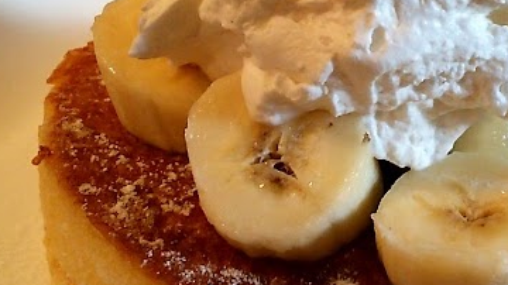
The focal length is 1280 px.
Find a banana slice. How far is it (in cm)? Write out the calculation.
Pixel: (280, 177)
Endpoints: (188, 131), (369, 217)
Apparent span = sqrt((369 - 188)^2 + (217 - 131)^2) = 200 px
Actual span: about 3.4 cm
Depth = focal length * actual span / apparent span = 1280 * 3.4 / 200 = 21.8 cm
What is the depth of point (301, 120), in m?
0.223
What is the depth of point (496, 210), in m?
0.218
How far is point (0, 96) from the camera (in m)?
0.299
